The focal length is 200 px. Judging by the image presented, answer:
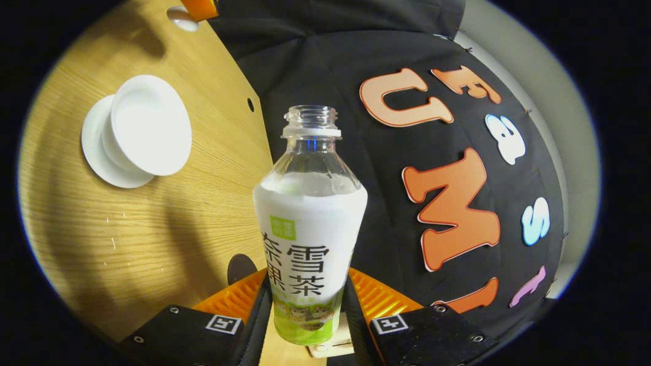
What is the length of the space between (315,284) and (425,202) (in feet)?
1.83

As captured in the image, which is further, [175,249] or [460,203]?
[460,203]

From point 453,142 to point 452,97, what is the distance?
0.874ft

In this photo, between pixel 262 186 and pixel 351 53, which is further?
pixel 351 53

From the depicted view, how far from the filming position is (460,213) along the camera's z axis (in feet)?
1.73

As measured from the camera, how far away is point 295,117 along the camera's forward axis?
0.09m

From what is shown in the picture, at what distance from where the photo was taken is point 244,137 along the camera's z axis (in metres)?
0.47

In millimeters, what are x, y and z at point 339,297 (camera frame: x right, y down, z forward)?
(11, 84, 108)

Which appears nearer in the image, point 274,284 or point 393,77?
point 274,284

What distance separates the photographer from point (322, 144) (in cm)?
9.3

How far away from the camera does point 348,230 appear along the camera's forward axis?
0.294ft

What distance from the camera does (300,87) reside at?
0.68 meters

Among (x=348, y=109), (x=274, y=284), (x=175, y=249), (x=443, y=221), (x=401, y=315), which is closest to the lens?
(x=401, y=315)

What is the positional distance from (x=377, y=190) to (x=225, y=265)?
1.568 feet

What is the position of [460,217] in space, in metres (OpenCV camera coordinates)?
(0.443, 0.125, 0.521)

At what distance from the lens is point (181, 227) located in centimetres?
16.8

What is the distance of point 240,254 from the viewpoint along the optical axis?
269 millimetres

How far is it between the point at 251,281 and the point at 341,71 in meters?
0.83

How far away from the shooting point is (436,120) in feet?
2.01

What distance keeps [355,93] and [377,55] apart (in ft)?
1.02

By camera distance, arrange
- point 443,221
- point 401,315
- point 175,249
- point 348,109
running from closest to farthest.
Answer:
point 401,315
point 175,249
point 443,221
point 348,109

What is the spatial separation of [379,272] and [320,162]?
1.862ft

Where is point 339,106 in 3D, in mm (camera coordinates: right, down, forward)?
(56, -307, 652)
